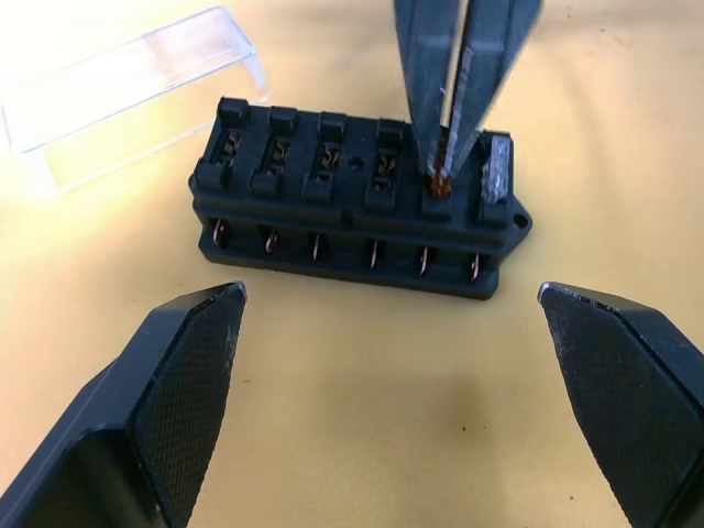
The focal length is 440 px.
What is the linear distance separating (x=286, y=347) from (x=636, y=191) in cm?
12.6

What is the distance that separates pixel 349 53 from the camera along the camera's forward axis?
18.3cm

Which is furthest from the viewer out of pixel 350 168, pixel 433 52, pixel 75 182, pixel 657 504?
pixel 75 182

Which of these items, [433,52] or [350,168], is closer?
[433,52]

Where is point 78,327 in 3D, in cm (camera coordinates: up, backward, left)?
(-2.1, -13.2, 8.4)

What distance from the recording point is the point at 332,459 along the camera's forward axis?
4.38 inches

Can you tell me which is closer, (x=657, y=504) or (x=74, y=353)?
(x=657, y=504)

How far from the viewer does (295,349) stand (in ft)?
0.410

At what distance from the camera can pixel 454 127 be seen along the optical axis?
10.2 cm

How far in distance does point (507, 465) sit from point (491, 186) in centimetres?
7.1

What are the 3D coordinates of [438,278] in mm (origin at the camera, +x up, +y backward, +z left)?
(-5, -128, -25)

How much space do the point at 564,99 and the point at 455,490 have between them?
146 millimetres

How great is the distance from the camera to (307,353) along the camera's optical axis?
0.124 m

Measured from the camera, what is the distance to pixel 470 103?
101 mm

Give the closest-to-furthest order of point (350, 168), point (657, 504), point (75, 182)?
1. point (657, 504)
2. point (350, 168)
3. point (75, 182)

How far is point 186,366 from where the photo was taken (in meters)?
0.069

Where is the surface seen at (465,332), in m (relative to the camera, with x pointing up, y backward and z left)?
(-0.021, -0.125, -0.032)

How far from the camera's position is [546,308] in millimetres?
97

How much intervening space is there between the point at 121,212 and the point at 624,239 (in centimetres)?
16.8

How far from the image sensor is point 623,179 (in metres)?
0.148

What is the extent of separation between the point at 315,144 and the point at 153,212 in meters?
0.065

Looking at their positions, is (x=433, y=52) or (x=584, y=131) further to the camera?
(x=584, y=131)

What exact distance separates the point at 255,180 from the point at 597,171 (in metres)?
0.117
